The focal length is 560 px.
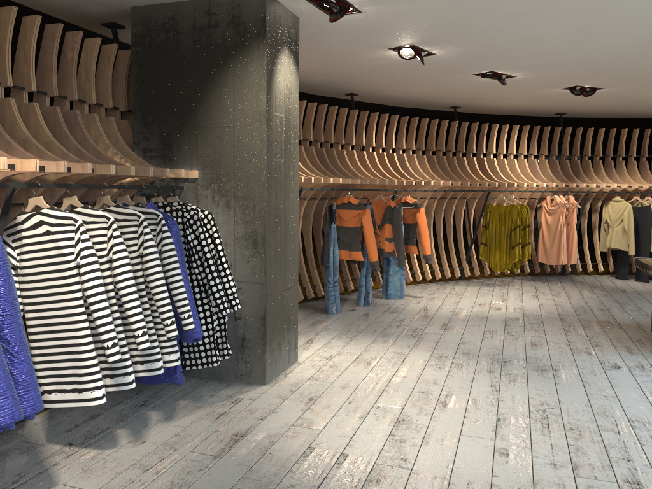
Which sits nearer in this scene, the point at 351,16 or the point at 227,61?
the point at 227,61

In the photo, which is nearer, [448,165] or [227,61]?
[227,61]

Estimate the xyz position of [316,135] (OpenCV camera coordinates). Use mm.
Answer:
(-128, -1287, 7300)

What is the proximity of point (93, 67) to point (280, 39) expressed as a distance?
1384 millimetres

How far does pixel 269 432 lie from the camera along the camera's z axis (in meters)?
3.30

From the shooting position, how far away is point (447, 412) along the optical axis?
11.9ft

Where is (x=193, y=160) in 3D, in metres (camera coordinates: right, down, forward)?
(-0.98, -0.55, 4.16)

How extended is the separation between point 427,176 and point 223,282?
523 centimetres

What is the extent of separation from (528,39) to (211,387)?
158 inches

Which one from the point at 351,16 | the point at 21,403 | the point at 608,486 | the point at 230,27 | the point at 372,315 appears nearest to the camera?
the point at 21,403

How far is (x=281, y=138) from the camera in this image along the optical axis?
13.8ft

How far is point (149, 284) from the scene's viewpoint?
3255 millimetres

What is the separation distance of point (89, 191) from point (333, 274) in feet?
10.4

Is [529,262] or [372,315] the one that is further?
[529,262]

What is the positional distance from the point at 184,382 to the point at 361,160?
178 inches

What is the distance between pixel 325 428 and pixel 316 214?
4252 millimetres

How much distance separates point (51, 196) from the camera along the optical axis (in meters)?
3.64

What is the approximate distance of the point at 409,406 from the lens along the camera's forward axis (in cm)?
372

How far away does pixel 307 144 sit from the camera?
7139mm

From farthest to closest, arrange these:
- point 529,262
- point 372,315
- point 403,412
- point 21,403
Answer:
1. point 529,262
2. point 372,315
3. point 403,412
4. point 21,403

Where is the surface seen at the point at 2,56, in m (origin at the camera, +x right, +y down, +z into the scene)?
(-1.98, -1.09, 3.45)

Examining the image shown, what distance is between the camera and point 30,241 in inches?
114

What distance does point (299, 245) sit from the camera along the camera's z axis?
7.04 meters
